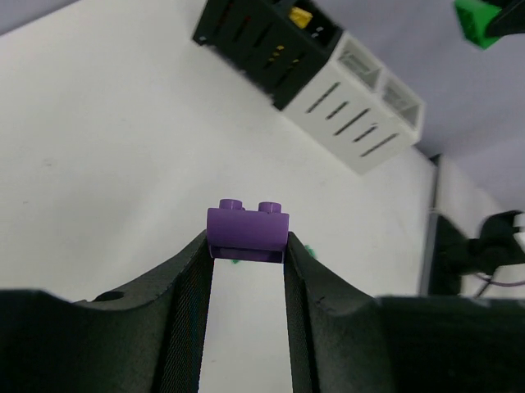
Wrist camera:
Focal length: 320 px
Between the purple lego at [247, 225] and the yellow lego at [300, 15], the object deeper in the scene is the yellow lego.
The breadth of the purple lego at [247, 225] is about 32 mm.
